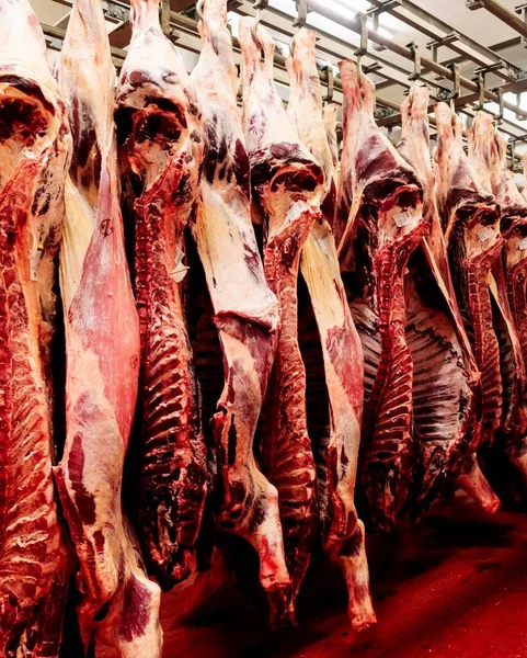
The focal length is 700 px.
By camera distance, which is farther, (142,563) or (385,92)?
(385,92)

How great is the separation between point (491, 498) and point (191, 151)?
1.81m

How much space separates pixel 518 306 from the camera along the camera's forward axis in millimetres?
3303

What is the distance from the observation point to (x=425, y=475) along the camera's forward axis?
248 centimetres

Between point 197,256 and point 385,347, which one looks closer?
point 197,256

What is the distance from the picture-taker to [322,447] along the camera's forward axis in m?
2.21

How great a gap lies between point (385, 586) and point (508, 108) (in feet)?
9.16

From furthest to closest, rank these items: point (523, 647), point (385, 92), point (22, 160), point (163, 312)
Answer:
point (385, 92) > point (523, 647) > point (163, 312) > point (22, 160)

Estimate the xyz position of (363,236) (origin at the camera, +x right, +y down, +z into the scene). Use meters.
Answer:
(0.35, -0.32, 2.42)

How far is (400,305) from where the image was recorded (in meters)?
2.31

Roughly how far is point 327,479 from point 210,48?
1.34 meters

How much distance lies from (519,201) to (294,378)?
185cm

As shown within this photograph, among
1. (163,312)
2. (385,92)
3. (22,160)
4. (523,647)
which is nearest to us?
(22,160)

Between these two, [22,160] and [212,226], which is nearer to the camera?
[22,160]

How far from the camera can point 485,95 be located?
364 centimetres

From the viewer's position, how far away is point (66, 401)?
149 centimetres

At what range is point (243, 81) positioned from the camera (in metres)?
2.28

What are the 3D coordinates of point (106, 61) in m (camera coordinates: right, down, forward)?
(-0.41, -0.70, 1.82)

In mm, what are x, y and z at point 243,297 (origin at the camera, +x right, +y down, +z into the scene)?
(-52, -82, 1817)

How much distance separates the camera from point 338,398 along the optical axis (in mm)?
2035

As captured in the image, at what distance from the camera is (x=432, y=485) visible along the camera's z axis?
2.48 m

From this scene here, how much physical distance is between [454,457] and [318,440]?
1.89 ft

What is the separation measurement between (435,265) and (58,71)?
1448mm
